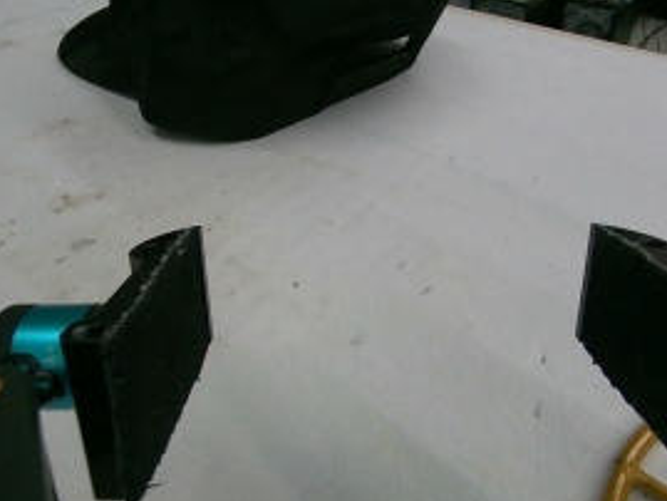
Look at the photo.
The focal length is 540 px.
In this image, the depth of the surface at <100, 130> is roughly twenty-seven centimetres.
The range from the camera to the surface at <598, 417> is fourteen centimetres.
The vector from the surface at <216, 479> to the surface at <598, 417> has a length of ten centimetres.
